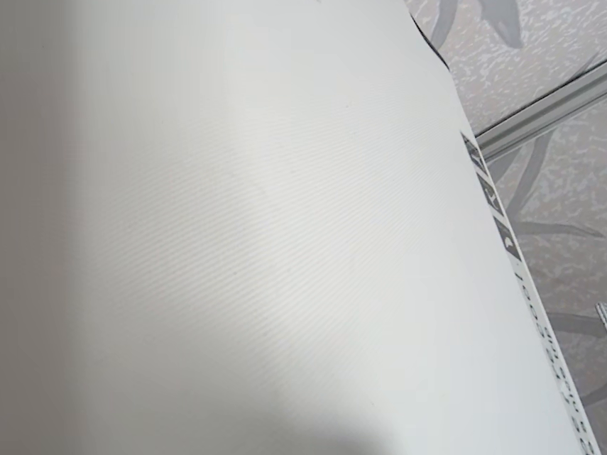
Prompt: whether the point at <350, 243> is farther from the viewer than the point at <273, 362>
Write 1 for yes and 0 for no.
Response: 1

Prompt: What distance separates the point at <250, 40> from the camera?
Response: 0.137 m

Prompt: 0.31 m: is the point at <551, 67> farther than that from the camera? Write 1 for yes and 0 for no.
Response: 1

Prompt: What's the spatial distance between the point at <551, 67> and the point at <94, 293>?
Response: 0.740 m

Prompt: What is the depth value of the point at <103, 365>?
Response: 0.084 m

